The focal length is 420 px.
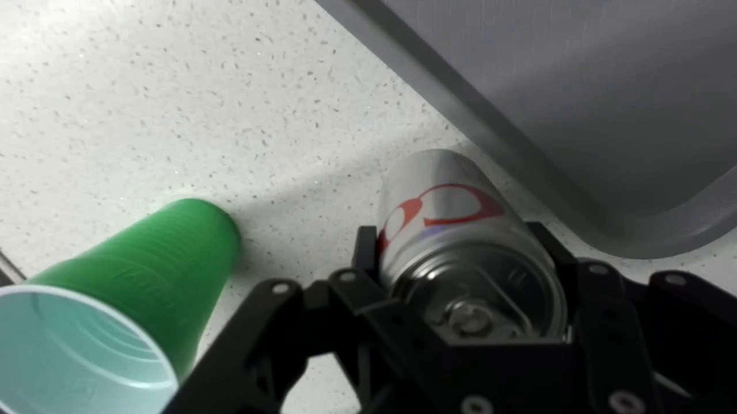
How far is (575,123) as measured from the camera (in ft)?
0.76

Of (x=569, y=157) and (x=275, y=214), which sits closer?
(x=569, y=157)

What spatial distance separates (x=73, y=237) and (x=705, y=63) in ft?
1.29

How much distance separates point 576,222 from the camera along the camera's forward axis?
23.9 centimetres

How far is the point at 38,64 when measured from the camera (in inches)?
9.47

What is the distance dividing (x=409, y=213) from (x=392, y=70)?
0.10m

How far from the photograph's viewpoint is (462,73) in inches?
8.78

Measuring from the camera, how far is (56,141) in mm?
261

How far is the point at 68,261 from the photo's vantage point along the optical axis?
0.608 ft

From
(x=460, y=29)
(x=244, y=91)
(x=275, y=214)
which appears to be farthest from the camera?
(x=275, y=214)

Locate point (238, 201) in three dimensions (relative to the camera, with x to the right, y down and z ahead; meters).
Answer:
(-0.086, 0.000, 0.269)

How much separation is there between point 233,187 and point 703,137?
0.27 meters

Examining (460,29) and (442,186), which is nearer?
(442,186)

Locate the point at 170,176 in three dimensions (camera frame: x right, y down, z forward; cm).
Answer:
(-12.7, -1.6, 26.5)

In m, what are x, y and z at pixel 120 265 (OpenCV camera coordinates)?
(-0.110, 0.028, 0.184)

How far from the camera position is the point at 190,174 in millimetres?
264

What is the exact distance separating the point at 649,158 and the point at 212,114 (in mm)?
251

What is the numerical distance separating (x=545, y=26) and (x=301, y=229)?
0.18 m

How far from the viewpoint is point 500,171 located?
24.8 cm

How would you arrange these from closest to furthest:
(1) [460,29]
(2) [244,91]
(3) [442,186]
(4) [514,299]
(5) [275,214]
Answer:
1. (4) [514,299]
2. (3) [442,186]
3. (1) [460,29]
4. (2) [244,91]
5. (5) [275,214]

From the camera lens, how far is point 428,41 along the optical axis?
0.714 feet

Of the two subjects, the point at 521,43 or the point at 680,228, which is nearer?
the point at 521,43

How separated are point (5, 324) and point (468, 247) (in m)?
0.20
